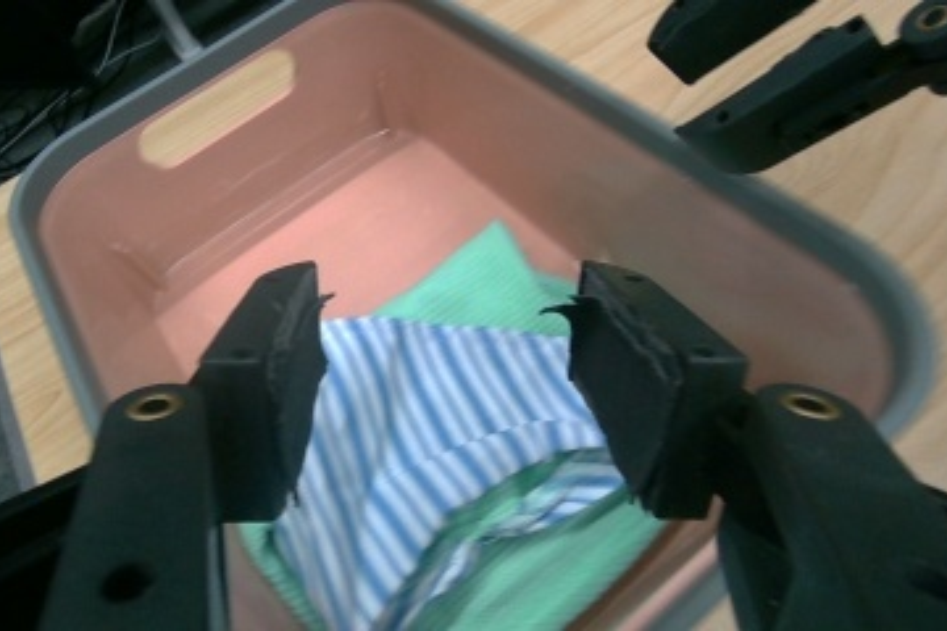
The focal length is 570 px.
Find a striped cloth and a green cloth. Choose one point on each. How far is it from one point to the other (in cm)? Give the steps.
Striped cloth: at (448, 408), depth ≈ 21.1 cm
Green cloth: at (530, 590), depth ≈ 19.2 cm
Difference across the image ≈ 6.4 cm
Depth difference = 21.1 - 19.2 = 1.9 cm
Total distance = √(difference across the image² + depth difference²) = √(6.4² + 1.9²) = 6.7 cm
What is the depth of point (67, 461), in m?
0.264
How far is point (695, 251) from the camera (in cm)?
19.3
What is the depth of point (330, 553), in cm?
18.2
